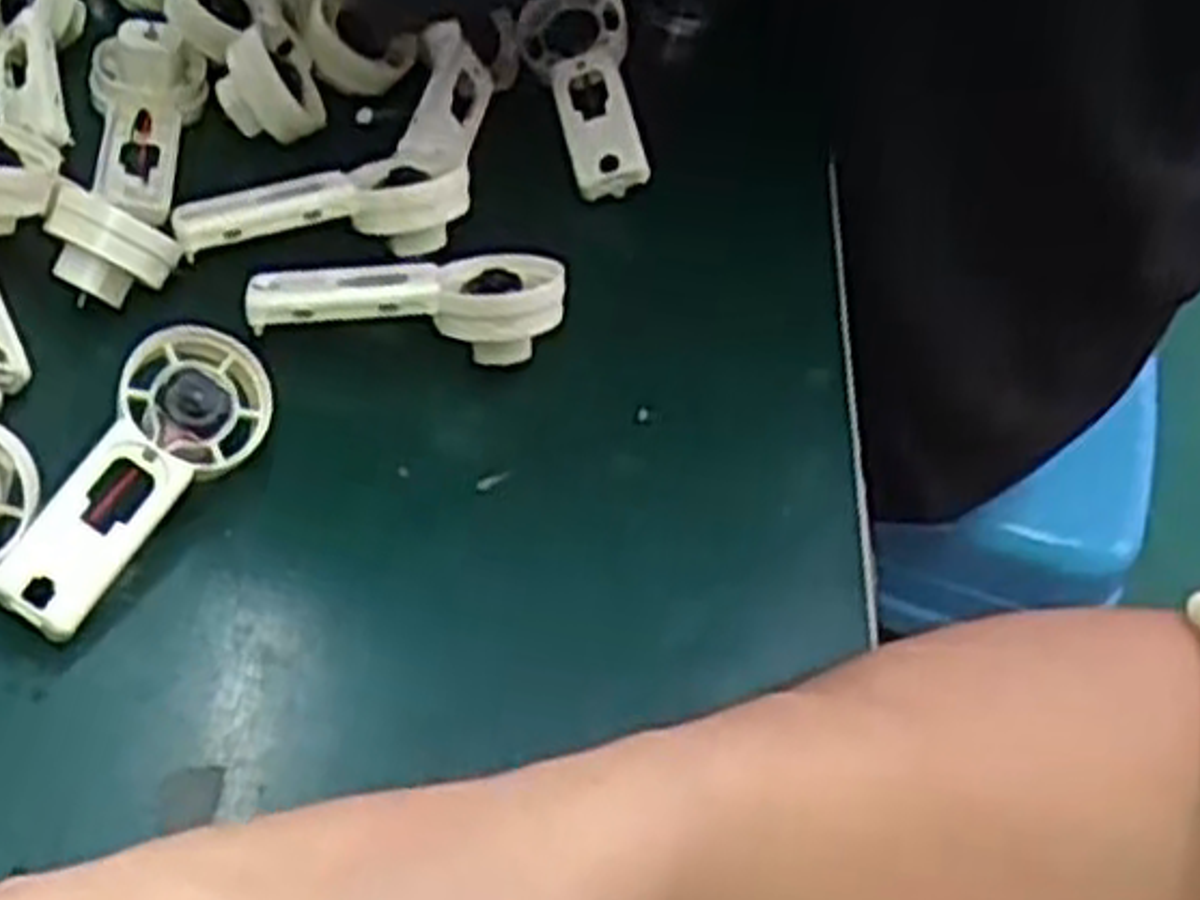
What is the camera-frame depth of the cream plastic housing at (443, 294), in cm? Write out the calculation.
Edge pixels: (244, 309), (565, 309)
Actual size across the line of sight ≈ 9.7 cm
Apparent size = 565 − 244 = 321 px
Focal length ≈ 1470 px
Depth = focal length × actual size / apparent size = 1470 × 9.7 / 321 = 44.4 cm
